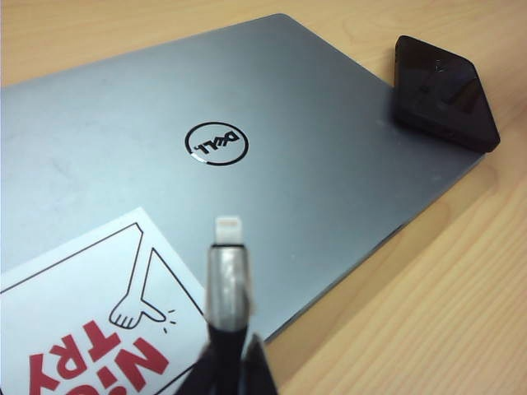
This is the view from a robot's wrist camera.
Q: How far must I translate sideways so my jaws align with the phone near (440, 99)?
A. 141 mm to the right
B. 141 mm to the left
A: A. 141 mm to the right
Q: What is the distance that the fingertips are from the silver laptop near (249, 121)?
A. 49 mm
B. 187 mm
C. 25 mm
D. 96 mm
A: B. 187 mm
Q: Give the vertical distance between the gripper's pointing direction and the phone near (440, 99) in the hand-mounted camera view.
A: 4 mm up.
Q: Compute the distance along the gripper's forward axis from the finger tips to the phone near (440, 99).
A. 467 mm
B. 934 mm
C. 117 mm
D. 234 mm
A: D. 234 mm
